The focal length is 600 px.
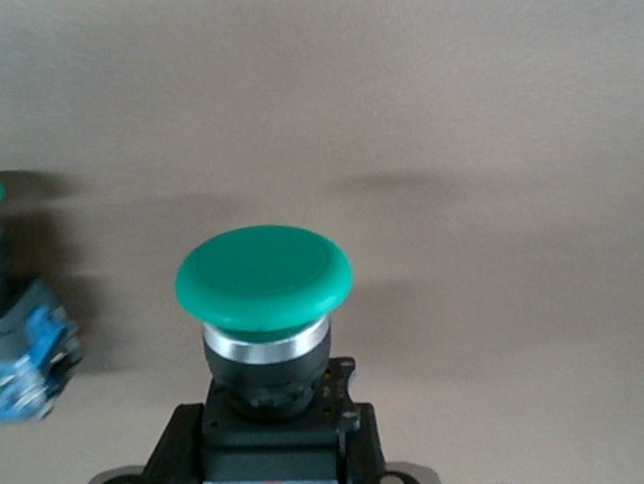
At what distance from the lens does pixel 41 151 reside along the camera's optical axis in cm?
19.0

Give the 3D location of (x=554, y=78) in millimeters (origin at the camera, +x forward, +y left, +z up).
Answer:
(174, -68, 48)

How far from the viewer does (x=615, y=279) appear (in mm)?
203

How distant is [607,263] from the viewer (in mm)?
200

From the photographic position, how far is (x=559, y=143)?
0.183 m

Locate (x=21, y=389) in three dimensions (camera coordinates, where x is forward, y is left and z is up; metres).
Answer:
(0.199, 0.099, -0.049)

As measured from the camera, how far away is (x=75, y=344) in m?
0.221

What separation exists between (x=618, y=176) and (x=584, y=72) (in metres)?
0.036

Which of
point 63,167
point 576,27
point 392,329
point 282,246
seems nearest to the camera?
point 282,246

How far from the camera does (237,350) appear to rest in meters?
0.127

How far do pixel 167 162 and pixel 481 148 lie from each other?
0.322 ft

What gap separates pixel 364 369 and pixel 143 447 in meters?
0.095

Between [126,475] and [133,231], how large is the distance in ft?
0.318

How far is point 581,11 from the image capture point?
0.166 metres

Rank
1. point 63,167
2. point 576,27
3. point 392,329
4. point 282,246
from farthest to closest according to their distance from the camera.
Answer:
point 392,329 → point 63,167 → point 576,27 → point 282,246

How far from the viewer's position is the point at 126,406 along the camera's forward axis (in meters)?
0.233

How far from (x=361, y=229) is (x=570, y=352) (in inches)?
3.47

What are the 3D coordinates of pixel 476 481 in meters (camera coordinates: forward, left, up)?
(0.243, -0.061, -0.094)

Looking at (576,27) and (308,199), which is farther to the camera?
(308,199)

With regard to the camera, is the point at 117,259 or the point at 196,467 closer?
the point at 196,467

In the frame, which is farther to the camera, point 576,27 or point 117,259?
point 117,259

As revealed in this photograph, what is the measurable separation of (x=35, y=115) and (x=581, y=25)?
16.5 centimetres

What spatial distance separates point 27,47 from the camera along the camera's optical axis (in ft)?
0.573
